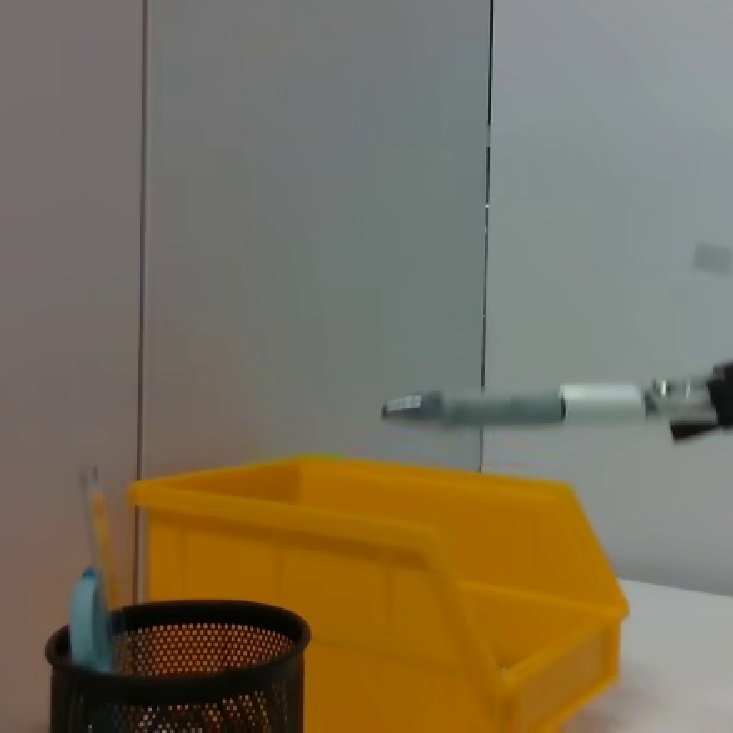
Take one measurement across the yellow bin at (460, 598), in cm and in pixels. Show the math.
Real span ≈ 24.1 cm
Edge pixels: (147, 595), (622, 595)
Span in the image = 622 - 147 = 475 px
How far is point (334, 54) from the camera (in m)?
0.685
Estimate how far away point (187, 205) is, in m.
0.568
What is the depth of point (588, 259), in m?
0.854
